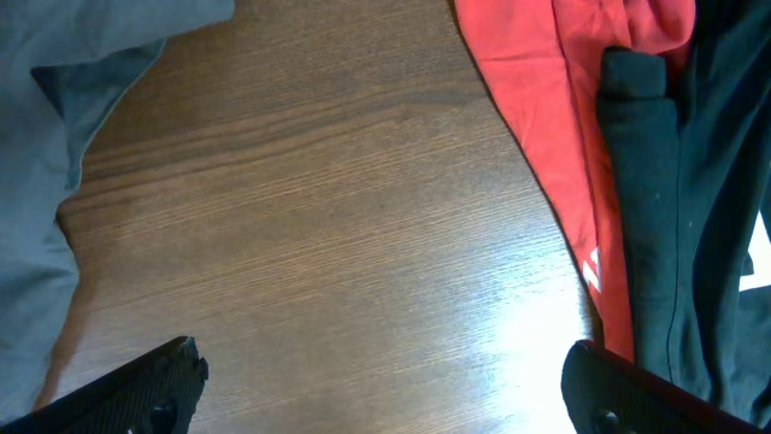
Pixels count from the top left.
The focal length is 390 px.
Direction to move the gripper sideways, toward the navy garment at (81, 46): left.
Since the orange garment at (536, 40) won't move, the navy garment at (81, 46) must go to the right in the image to meet it.
